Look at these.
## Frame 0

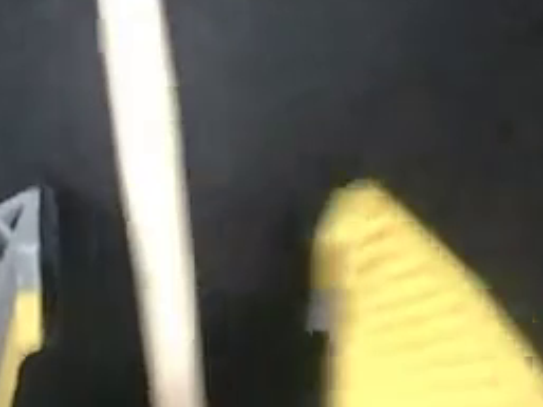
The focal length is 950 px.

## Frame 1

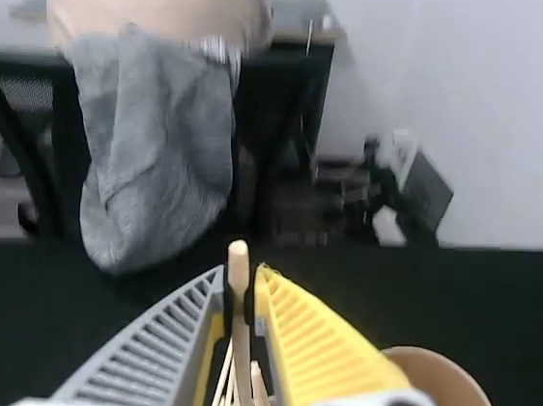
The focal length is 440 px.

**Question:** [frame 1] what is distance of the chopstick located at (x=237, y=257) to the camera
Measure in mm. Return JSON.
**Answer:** {"value_mm": 131}

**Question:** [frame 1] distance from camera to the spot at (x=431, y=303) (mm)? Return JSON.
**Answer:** {"value_mm": 563}

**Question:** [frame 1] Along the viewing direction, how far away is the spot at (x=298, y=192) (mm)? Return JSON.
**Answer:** {"value_mm": 1988}

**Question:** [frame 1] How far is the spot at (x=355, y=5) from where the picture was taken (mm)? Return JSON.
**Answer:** {"value_mm": 1671}

